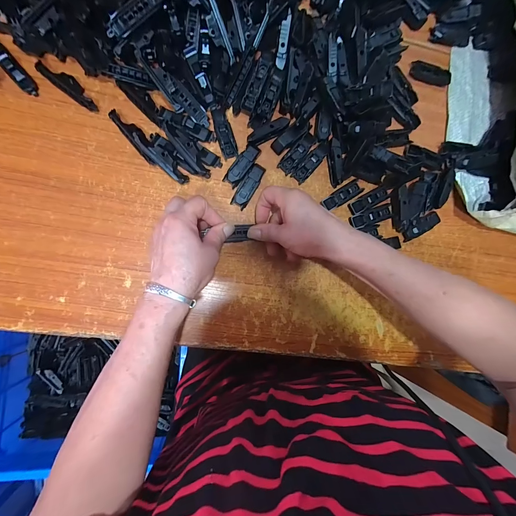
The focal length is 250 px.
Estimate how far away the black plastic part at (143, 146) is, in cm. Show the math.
Opposite edges: (108, 113), (187, 183)
Real span ≈ 13.4 cm
Apparent span = √((187 − 108)² + (183 − 113)²) = 106 px
Depth = focal length × real span ÷ apparent span = 250 × 13.4 ÷ 106 = 31.6 cm
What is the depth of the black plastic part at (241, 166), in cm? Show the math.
Opposite edges: (256, 146), (228, 183)
Real span ≈ 6.3 cm
Apparent span = √((256 − 228)² + (183 − 146)²) = 46 px
Depth = focal length × real span ÷ apparent span = 250 × 6.3 ÷ 46 = 34.2 cm
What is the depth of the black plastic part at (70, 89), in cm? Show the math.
Opposite edges: (36, 62), (98, 109)
Real span ≈ 10.0 cm
Apparent span = √((98 − 36)² + (109 − 62)²) = 78 px
Depth = focal length × real span ÷ apparent span = 250 × 10.0 ÷ 78 = 32.1 cm
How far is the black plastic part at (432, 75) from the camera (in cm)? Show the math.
Opposite edges: (409, 68), (450, 81)
Real span ≈ 6.8 cm
Apparent span = √((450 − 409)² + (81 − 68)²) = 43 px
Depth = focal length × real span ÷ apparent span = 250 × 6.8 ÷ 43 = 39.5 cm
